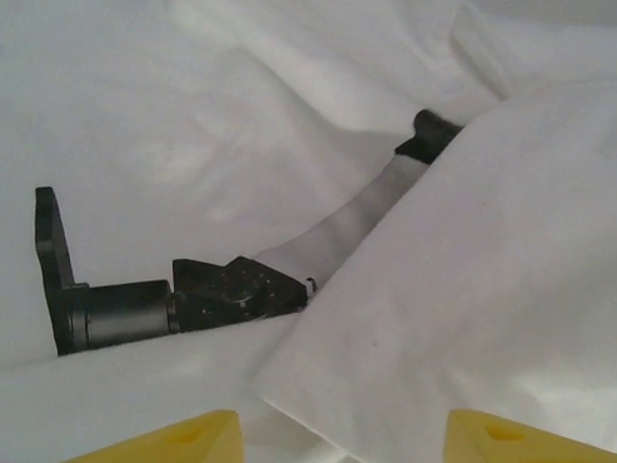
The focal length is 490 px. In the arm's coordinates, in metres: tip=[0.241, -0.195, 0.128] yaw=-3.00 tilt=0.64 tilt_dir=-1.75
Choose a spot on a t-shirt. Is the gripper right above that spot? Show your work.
T-shirt: at (536, 240)
Going straight down, the gripper lands at: (291, 386)
Error right in the picture ≈ 0.083 m
Error up in the picture ≈ 0.049 m
Picture right, in the arm's axes = (cos(yaw), sin(yaw)) = (cos(-3.00), sin(-3.00)) = (-0.990, -0.141)
Picture up, in the arm's axes = (-sin(yaw), cos(yaw)) = (0.141, -0.990)
Move = error right · picture right + error up · picture up = 0.083 · (-0.990, -0.141) + 0.049 · (0.141, -0.990) = (-0.075, -0.060) m
Target = tip + move = (0.241, -0.195) + (-0.075, -0.060) = (0.166, -0.255) m
Length of the move = √((-0.075)² + (-0.060)²) = 0.096 m
Lined up (within 0.02 m)? 0.096 ≥ 0.02, so no
